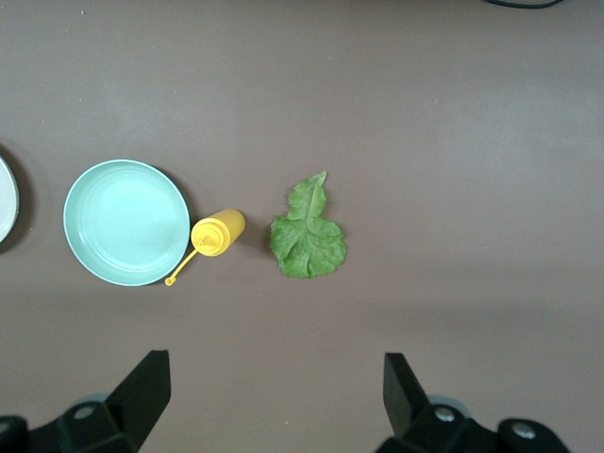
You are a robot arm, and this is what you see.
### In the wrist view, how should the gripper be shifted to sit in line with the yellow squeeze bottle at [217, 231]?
Left: 3.5 inches / up: 0.9 inches

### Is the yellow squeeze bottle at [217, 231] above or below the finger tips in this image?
Above

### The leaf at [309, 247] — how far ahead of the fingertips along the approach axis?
Roughly 16.3 inches

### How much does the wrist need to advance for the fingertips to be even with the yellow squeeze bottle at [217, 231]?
Roughly 10.9 inches

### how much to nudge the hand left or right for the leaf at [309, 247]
Right: 0.9 inches

